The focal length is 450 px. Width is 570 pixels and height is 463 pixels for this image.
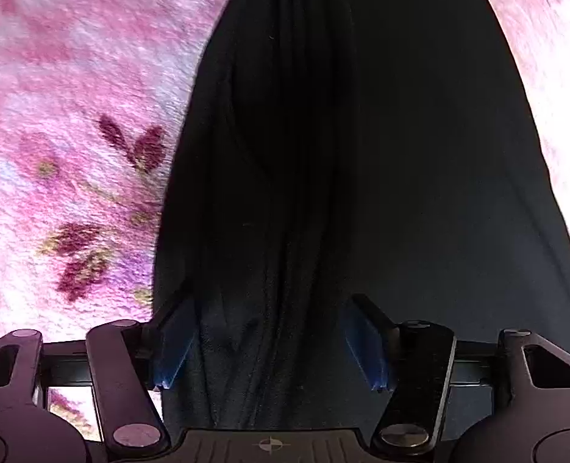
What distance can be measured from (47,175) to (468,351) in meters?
0.141

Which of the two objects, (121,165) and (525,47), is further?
(525,47)

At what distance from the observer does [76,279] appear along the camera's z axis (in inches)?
5.68

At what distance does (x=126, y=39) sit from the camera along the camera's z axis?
17.1 centimetres

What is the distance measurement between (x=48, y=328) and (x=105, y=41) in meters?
0.115

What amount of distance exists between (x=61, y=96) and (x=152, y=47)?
0.154 ft

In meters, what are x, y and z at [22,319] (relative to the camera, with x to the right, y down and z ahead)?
(-0.086, 0.030, 0.131)

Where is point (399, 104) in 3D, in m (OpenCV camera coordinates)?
(0.059, -0.064, 0.225)

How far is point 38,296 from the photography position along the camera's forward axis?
0.445 ft

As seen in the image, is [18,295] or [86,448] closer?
[86,448]

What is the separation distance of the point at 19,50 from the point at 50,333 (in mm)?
106

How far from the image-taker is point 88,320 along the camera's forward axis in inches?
5.66

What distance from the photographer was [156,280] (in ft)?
0.525

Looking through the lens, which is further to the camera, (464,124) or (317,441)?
(464,124)

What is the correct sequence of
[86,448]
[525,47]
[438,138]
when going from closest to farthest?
[86,448]
[438,138]
[525,47]

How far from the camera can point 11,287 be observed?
131 mm

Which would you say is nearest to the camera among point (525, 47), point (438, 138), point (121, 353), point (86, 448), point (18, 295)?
point (86, 448)

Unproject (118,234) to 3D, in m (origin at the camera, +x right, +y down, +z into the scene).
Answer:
(-0.059, 0.002, 0.156)

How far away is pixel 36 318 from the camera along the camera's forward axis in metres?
0.134

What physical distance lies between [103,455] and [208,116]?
147 millimetres

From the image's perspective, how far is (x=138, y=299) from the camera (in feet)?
0.509

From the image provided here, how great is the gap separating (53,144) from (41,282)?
0.050m

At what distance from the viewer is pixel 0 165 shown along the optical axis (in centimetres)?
13.5
